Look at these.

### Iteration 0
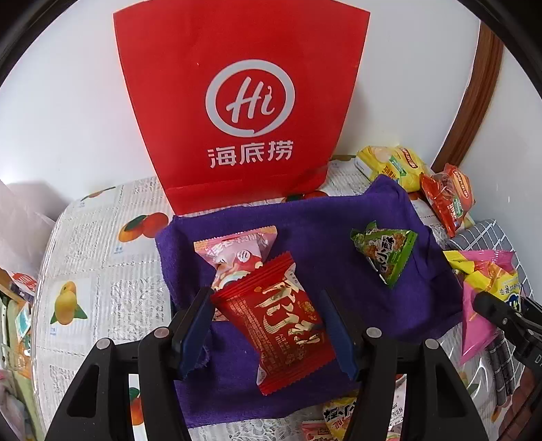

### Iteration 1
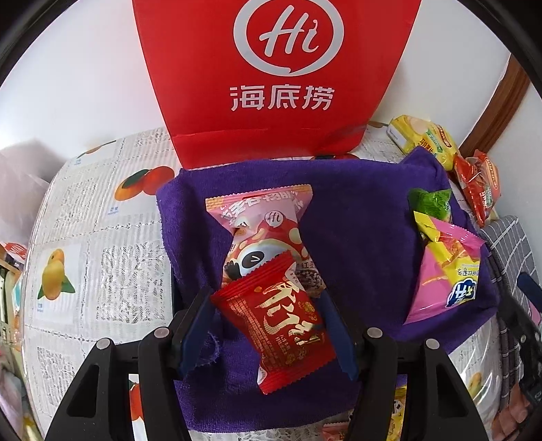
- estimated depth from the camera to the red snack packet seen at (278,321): 10 centimetres
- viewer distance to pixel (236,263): 13 centimetres
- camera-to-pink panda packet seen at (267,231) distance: 13 centimetres
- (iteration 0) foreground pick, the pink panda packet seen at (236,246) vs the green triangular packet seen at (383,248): the pink panda packet
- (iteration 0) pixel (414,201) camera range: 34 centimetres
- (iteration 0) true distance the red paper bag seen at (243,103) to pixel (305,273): 19 centimetres
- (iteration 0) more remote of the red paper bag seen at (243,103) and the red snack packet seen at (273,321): the red paper bag
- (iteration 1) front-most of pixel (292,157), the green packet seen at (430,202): the green packet seen at (430,202)
